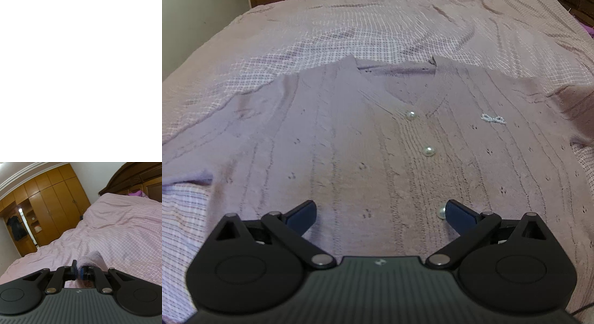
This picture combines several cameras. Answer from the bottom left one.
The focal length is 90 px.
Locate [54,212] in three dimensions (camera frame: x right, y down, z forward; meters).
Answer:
(-0.838, -0.946, 2.736)

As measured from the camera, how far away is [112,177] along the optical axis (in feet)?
4.03

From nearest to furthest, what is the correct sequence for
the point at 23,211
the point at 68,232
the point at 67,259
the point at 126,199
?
1. the point at 67,259
2. the point at 126,199
3. the point at 68,232
4. the point at 23,211

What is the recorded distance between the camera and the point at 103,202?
1080 millimetres

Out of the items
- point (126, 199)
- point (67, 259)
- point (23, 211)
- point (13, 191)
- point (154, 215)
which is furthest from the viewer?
point (23, 211)

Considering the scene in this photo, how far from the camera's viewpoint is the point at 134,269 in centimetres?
31.0

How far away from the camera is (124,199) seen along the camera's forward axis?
80.7 centimetres

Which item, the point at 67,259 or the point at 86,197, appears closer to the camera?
the point at 67,259

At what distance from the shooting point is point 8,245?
8.747 feet

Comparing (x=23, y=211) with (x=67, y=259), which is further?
(x=23, y=211)

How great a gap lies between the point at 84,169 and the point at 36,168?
165.1 cm

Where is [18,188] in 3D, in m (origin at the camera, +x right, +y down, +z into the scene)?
(-2.146, -1.861, 2.275)

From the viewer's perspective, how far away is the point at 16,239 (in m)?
2.82

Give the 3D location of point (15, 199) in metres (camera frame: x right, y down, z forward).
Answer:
(-2.231, -1.439, 2.338)

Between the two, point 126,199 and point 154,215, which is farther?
point 126,199

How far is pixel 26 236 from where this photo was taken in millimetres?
2993

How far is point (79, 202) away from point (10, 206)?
247.9 cm

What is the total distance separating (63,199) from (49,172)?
1.20 m

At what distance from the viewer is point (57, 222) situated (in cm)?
281.5

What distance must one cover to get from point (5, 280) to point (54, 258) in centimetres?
65.0

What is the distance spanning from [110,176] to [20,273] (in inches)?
78.20

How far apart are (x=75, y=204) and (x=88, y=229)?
206.8cm

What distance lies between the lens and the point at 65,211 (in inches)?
110.91
